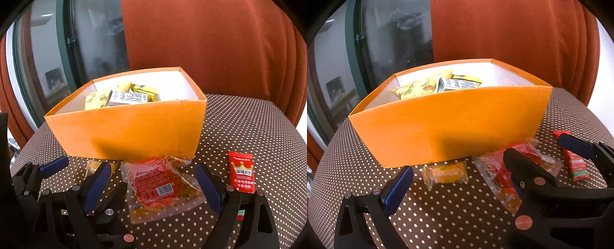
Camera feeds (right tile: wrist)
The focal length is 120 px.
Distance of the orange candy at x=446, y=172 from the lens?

0.149 meters

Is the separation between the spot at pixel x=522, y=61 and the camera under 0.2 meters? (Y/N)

N

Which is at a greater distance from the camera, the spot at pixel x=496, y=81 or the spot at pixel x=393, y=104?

The spot at pixel x=496, y=81

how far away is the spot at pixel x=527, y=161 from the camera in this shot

0.068 meters

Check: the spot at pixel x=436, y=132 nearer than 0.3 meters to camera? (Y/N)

Y

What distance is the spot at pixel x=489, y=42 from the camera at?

0.306 meters

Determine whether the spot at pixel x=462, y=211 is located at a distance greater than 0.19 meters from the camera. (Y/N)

N

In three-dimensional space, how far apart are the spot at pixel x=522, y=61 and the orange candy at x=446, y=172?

0.479 meters

